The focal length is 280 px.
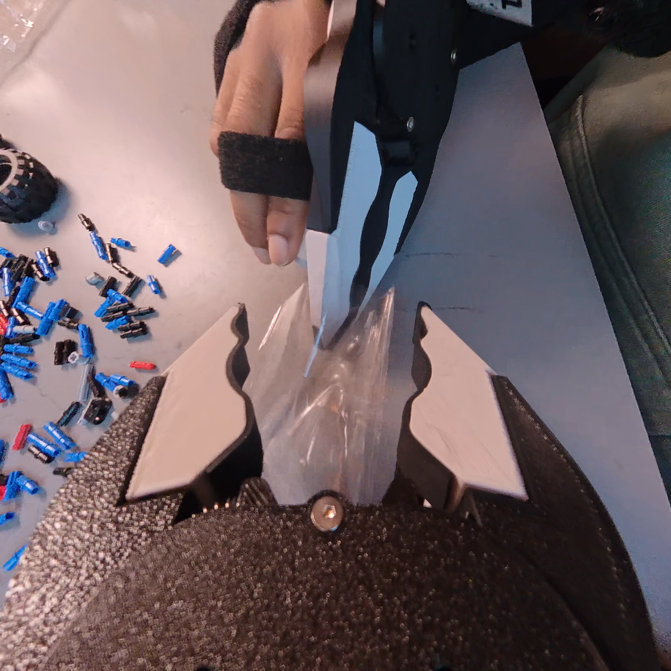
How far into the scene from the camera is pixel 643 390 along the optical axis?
0.15 meters

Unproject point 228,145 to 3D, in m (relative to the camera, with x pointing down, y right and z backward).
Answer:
(-0.073, -0.041, -0.108)

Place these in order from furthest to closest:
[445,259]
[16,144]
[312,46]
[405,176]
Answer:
[16,144] > [445,259] > [405,176] > [312,46]

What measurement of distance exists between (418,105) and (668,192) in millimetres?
129

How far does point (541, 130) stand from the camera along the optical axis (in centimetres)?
19.1

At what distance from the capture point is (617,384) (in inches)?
5.86

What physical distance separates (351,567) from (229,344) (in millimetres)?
79

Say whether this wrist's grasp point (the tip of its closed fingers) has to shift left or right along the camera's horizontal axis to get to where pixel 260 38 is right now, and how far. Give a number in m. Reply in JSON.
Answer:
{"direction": "left", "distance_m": 0.029}

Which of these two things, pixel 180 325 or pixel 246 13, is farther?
pixel 180 325

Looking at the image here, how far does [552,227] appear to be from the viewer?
6.86 inches

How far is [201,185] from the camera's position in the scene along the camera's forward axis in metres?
0.21

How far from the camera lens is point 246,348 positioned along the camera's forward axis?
17.9cm

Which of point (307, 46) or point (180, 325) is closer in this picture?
point (307, 46)

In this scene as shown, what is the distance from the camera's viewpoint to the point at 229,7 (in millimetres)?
262

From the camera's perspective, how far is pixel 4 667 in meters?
0.04

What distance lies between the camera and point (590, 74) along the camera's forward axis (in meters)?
0.20

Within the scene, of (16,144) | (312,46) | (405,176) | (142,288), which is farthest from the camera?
(16,144)

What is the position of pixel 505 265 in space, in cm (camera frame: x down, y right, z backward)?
(-4.3, 10.4, -17.2)

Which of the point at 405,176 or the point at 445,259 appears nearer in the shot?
the point at 405,176

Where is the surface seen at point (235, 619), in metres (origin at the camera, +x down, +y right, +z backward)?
(0.041, -0.014, -0.040)

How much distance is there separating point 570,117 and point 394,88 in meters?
0.17

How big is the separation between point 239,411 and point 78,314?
20.0 centimetres

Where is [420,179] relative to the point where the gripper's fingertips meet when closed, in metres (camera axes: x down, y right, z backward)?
(-0.071, 0.046, -0.001)

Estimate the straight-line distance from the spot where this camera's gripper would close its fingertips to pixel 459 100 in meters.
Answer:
0.19

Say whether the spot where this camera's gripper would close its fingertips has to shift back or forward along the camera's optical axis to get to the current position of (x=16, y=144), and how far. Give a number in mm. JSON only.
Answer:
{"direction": "forward", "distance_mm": 96}

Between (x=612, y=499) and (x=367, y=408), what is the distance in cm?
12.5

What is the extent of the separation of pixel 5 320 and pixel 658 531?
0.41m
